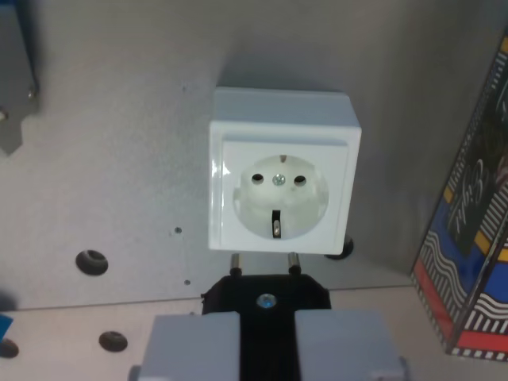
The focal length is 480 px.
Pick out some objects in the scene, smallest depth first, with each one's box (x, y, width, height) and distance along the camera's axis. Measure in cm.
1. white power socket: [209, 88, 152, 167]; 20.9 cm
2. colorful patterned box: [411, 34, 97, 327]; 22.2 cm

